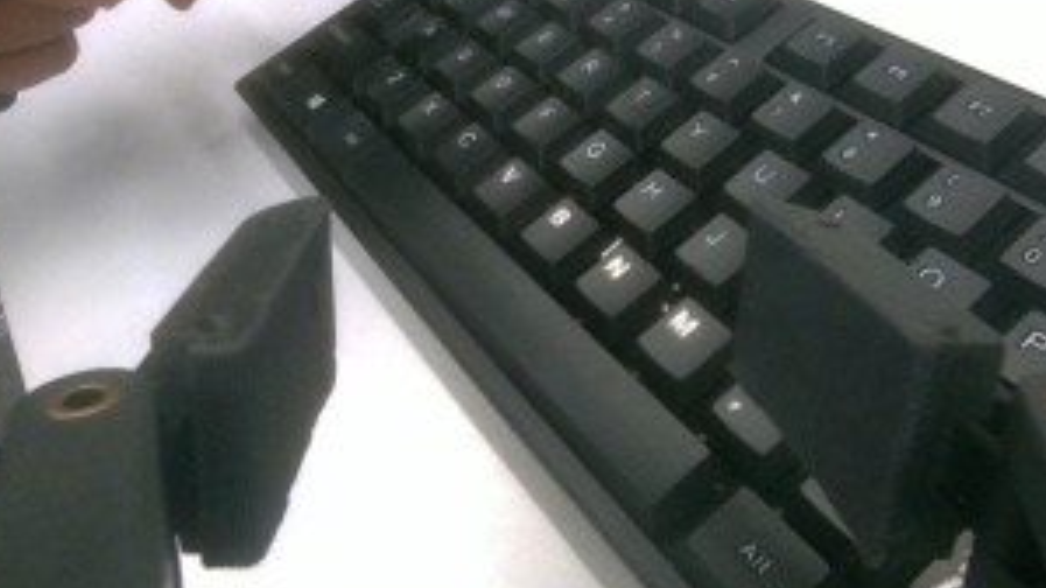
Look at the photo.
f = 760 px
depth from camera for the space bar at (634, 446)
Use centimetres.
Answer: Around 13.6 cm.
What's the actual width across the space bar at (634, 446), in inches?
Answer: Around 0.7 in.
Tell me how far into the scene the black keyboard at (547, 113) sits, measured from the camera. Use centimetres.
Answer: Around 19.3 cm.
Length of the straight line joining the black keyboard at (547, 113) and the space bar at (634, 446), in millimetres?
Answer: Around 88 mm.
